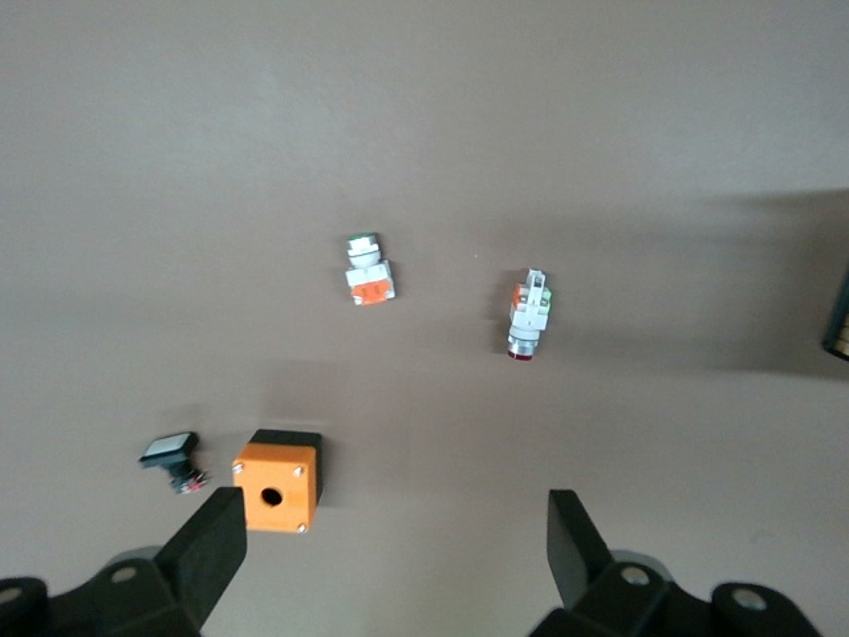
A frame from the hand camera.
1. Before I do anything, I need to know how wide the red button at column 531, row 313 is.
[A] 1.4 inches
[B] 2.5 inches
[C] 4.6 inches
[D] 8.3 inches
A
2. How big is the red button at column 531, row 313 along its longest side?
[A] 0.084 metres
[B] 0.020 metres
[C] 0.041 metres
A
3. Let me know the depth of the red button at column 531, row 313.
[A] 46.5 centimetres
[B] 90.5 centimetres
A
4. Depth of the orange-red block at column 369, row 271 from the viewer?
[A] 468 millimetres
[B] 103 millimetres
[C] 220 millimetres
A
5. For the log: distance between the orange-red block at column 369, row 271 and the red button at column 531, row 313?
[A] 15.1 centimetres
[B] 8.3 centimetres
A
